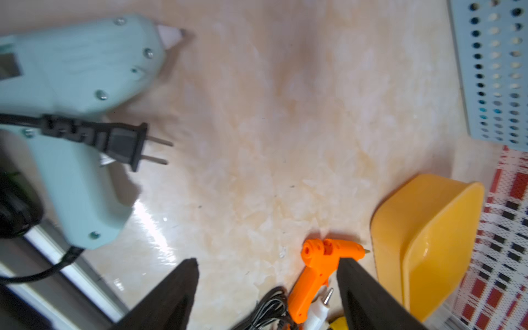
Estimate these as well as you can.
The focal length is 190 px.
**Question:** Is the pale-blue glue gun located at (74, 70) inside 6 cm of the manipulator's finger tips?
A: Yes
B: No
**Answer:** B: No

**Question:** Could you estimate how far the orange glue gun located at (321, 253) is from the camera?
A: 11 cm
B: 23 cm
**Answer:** B: 23 cm

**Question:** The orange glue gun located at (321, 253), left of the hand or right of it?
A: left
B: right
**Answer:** B: right

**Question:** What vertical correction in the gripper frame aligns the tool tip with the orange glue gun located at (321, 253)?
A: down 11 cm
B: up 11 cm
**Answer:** A: down 11 cm

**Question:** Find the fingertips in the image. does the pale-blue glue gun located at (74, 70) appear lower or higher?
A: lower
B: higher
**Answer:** B: higher

